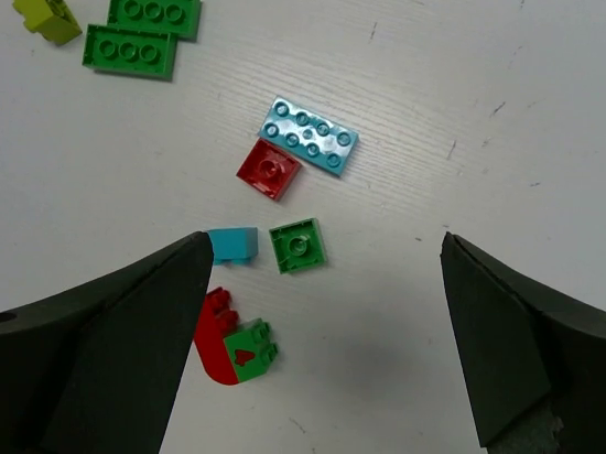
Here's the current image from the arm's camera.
In a straight line, how far is the yellow-green brick located at (44, 12) from the fingertips? Report lengths in centimetres. Answer: 28.9
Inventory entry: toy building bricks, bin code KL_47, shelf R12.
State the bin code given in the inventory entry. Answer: KL_47
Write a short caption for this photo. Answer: Toy bricks scattered on a pale surface
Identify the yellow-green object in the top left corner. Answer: A toy building brick
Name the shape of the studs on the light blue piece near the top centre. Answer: Round
